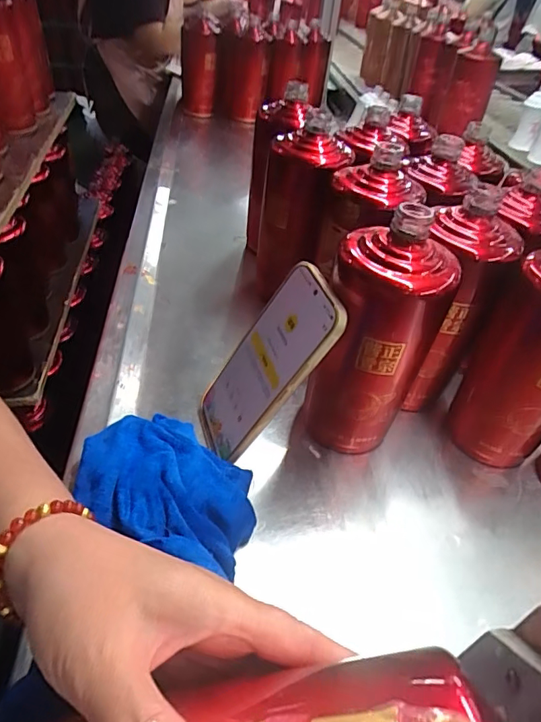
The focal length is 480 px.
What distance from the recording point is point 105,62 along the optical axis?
1.273 metres

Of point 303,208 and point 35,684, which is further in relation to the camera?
point 303,208

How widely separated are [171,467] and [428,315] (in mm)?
202

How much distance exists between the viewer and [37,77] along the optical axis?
687mm

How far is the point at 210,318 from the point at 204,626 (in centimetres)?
36.9

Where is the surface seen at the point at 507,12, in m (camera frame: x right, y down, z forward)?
(0.735, -1.080, 1.497)

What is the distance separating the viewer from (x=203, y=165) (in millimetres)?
1014

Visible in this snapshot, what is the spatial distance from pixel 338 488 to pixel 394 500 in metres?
0.046

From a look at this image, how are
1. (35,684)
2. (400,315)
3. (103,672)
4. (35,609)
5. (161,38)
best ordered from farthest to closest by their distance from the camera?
1. (161,38)
2. (400,315)
3. (35,684)
4. (35,609)
5. (103,672)

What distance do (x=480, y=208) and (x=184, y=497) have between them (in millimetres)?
292

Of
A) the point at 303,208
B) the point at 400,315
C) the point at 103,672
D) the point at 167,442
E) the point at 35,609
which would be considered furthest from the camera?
the point at 303,208

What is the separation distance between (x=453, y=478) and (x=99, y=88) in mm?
1472

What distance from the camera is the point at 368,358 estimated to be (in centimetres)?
33.3

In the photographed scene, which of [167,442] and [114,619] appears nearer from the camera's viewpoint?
[114,619]

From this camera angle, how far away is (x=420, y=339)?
13.22 inches

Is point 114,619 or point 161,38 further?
point 161,38

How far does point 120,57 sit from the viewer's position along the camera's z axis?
123.5 cm

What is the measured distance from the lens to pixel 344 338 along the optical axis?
13.59 inches

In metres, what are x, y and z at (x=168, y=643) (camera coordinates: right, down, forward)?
(-0.039, 0.108, 0.185)

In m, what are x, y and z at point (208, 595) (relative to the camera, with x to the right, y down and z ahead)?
(-0.025, 0.095, 0.197)

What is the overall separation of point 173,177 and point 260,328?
490mm

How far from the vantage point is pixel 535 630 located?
0.682ft

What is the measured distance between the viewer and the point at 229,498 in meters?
0.336
